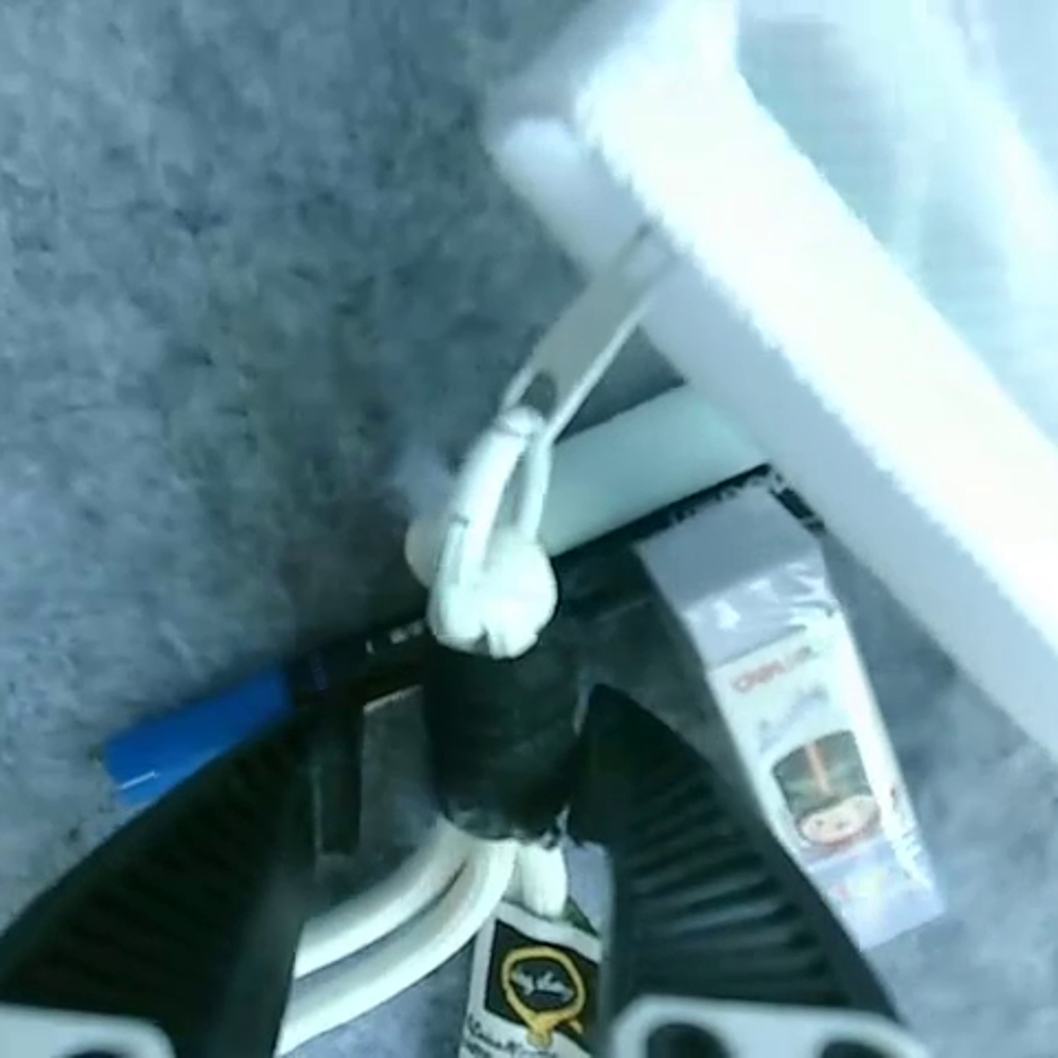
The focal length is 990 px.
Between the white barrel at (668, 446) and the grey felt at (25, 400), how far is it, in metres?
0.07

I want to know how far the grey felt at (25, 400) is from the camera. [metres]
0.11

